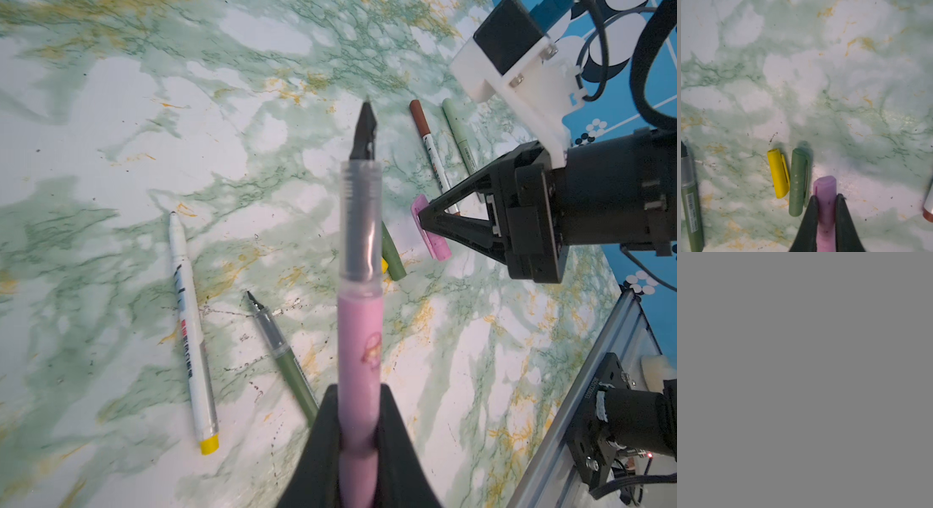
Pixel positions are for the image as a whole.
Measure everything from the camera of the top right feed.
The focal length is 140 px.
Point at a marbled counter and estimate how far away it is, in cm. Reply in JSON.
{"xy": [851, 87], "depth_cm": 11.6}
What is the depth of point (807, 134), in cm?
12.7
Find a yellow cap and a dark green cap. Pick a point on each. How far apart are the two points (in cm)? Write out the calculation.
Yellow cap: pixel (778, 172), depth ~ 12.6 cm
Dark green cap: pixel (798, 181), depth ~ 12.2 cm
Offset across the image ~ 2.0 cm
Depth offset = 12.6 - 12.2 = 0.4 cm
Total distance = sqrt(offset across the image**2 + depth offset**2) = sqrt(2.0**2 + 0.4**2) = 2.0 cm
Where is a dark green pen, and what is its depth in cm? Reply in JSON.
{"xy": [688, 191], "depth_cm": 14.3}
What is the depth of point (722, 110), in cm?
13.5
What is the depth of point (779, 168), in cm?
12.6
